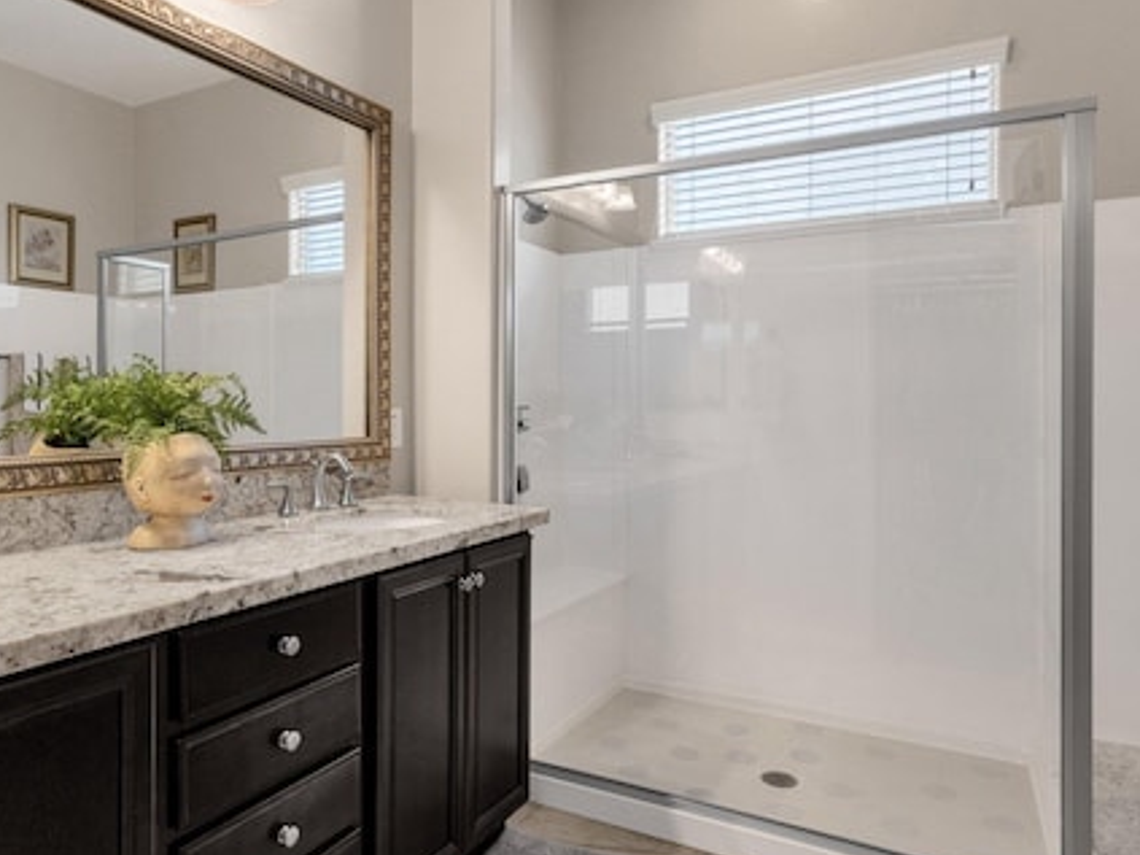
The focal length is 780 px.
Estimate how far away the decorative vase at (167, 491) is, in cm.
145.4
